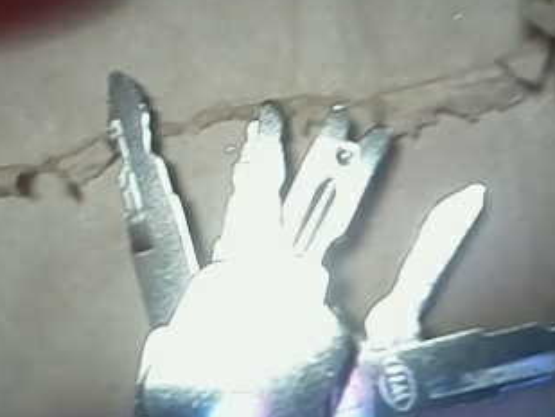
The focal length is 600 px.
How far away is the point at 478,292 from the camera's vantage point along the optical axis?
7.7 centimetres

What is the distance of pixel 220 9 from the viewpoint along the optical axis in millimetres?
87

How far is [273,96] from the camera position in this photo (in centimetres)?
8.5

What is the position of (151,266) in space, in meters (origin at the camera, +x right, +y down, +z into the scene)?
(-0.018, 0.008, 0.085)

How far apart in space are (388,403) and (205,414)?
0.95 inches

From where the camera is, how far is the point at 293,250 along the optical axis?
80mm

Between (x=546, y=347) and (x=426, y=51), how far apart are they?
0.042m

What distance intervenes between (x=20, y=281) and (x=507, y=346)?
0.069 meters

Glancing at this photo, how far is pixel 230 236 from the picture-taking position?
0.082 m

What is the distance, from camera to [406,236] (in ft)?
0.262

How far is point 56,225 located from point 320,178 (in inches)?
1.56

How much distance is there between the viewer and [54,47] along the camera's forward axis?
91mm

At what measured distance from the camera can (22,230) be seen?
8.9 centimetres

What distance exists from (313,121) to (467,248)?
2.7 cm

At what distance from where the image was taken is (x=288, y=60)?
8.5 cm

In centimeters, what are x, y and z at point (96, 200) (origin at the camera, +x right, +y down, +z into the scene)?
(-2.7, -0.1, 8.9)

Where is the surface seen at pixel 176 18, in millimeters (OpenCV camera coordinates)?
(-15, -28, 89)
